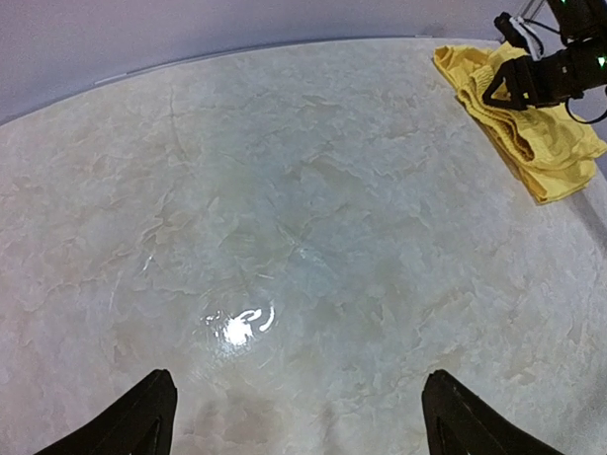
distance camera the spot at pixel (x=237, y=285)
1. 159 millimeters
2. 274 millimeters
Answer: 2
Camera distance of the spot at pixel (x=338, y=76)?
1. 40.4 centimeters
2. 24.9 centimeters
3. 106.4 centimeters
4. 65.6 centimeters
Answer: 1
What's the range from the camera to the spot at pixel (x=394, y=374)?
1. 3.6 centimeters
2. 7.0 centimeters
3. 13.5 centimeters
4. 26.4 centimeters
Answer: 4
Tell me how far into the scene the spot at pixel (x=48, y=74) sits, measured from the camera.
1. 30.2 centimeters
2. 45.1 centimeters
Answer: 1
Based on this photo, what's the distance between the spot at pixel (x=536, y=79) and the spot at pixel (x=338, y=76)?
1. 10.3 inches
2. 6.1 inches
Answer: 1
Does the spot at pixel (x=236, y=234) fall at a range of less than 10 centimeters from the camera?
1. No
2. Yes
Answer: 1
